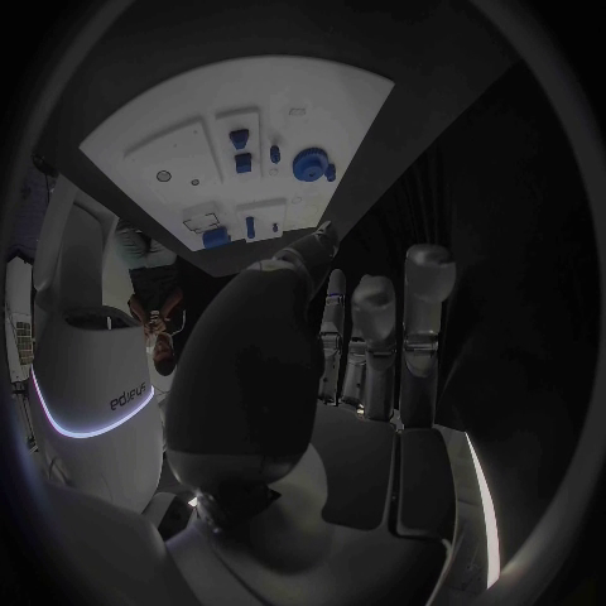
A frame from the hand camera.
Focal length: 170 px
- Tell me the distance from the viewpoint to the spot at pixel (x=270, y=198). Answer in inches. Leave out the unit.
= 13.0
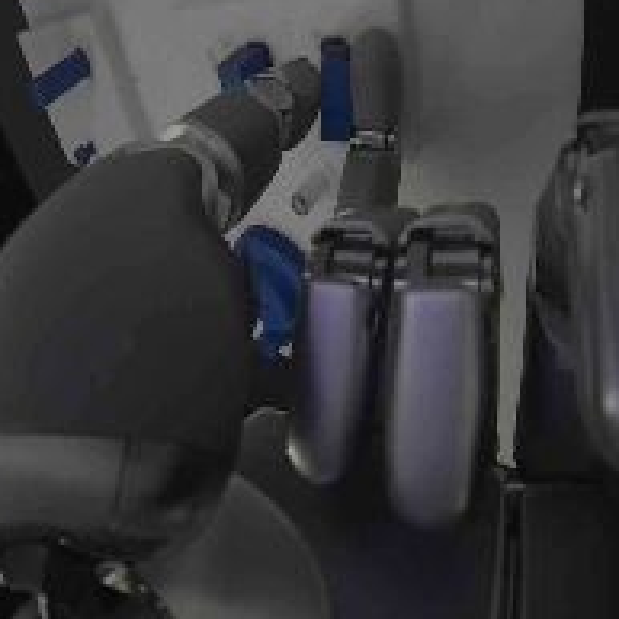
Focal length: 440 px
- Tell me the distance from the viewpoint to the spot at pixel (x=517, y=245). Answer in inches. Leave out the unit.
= 5.9
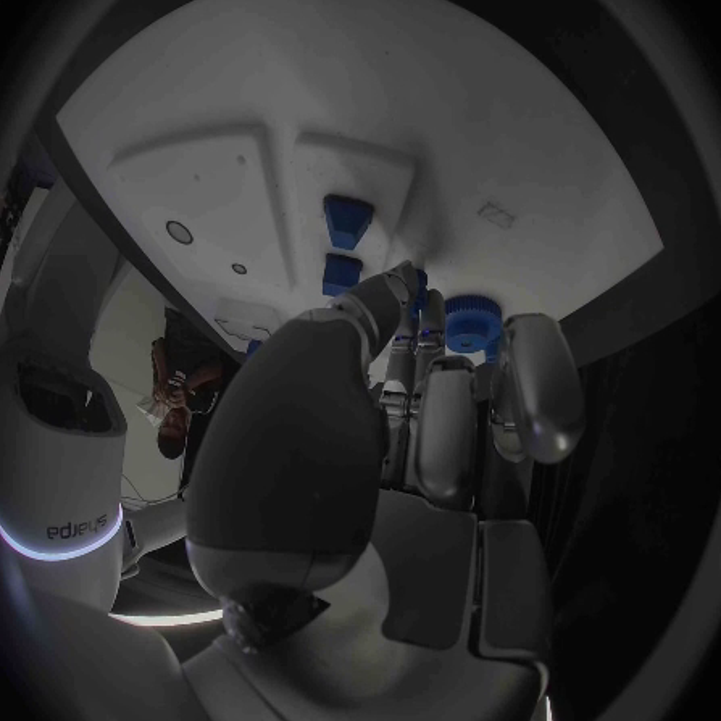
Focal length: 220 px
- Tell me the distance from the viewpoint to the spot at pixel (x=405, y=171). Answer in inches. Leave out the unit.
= 3.1
